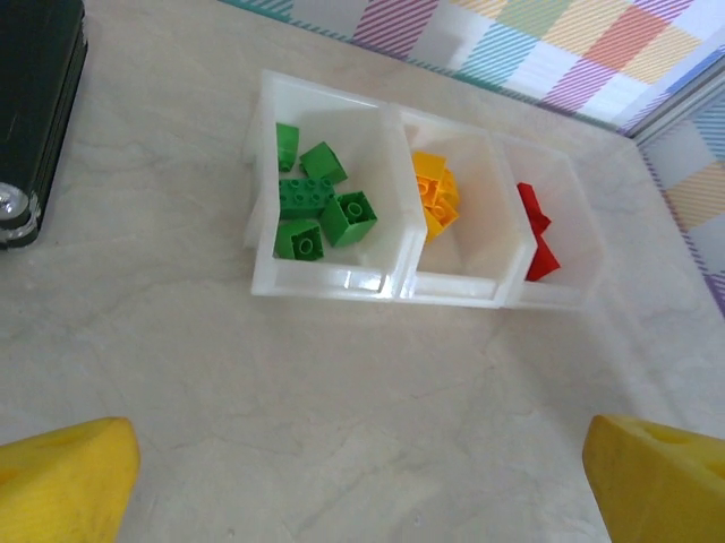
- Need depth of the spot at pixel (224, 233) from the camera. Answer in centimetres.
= 37.0
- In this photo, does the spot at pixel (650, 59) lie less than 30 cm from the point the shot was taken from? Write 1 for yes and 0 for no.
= 0
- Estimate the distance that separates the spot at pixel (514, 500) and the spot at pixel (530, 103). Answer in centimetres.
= 62.8
